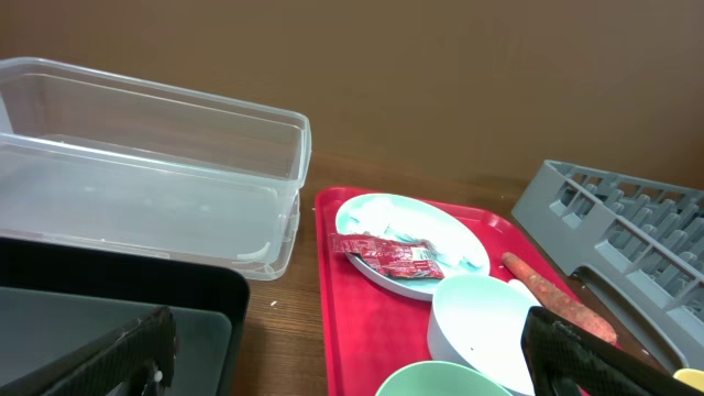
* **the tub at (143, 165) depth value:** 26.3 cm
* **depth of pixel (73, 273):** 26.2 cm
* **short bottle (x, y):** not in view
* **pixel (298, 330) z distance from camera:** 29.5 cm
